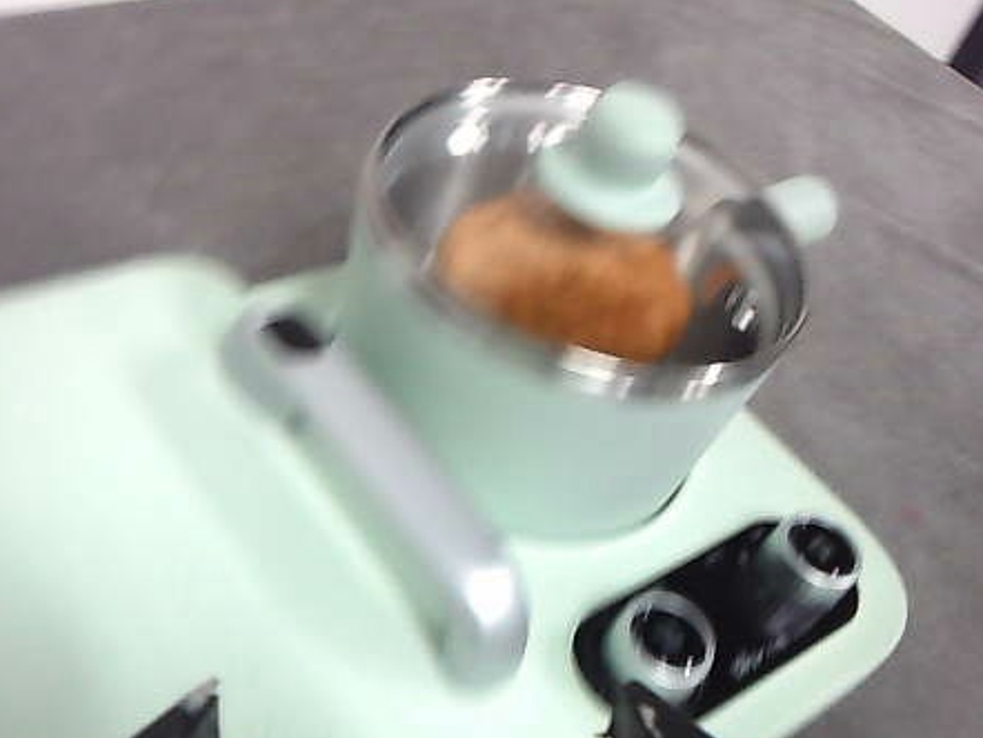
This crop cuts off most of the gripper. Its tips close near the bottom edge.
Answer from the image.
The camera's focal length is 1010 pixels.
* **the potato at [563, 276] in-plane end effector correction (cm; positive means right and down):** 5, -1
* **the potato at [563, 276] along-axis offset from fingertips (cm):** 24
